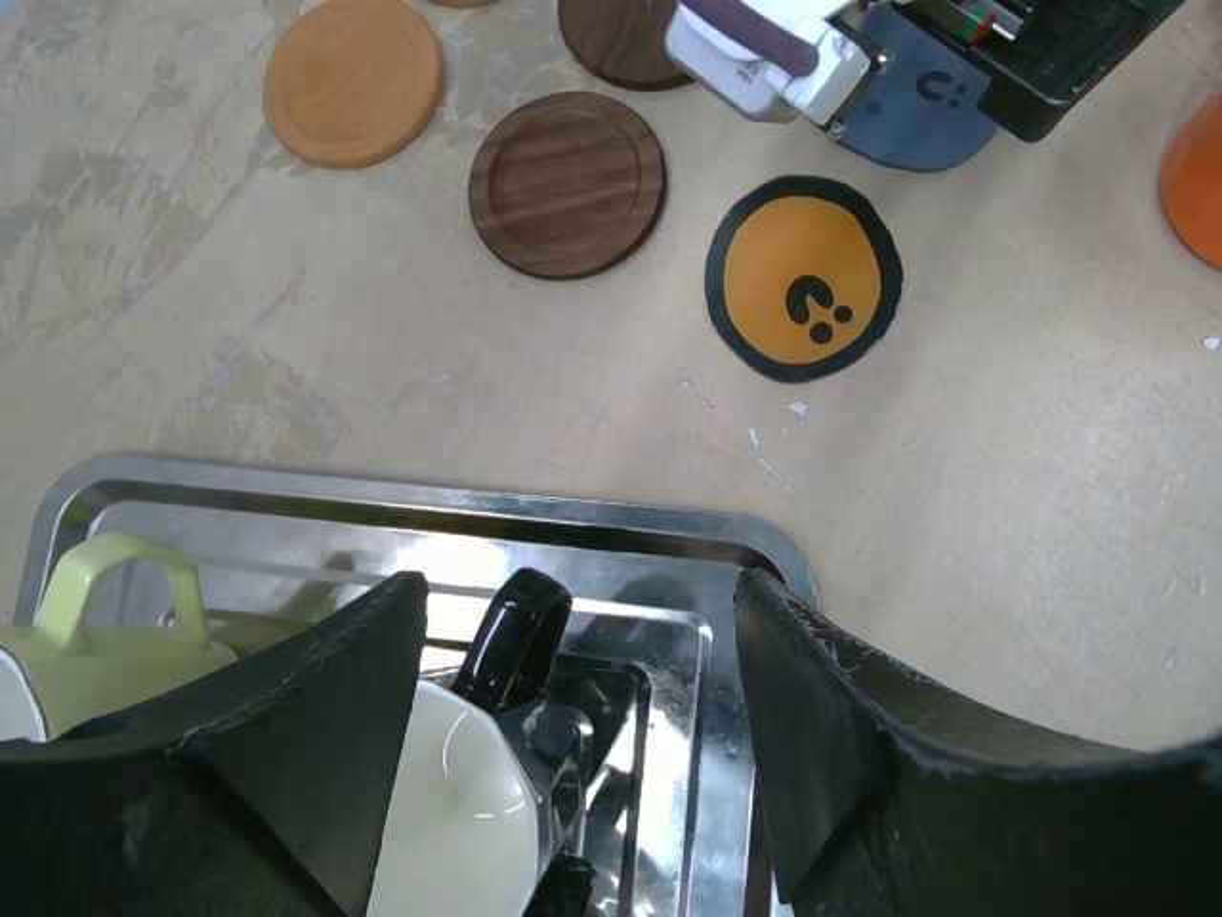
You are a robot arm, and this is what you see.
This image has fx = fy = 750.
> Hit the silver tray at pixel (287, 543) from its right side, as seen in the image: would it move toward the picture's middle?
No.
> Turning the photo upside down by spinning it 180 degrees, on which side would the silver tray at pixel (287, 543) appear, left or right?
Right.
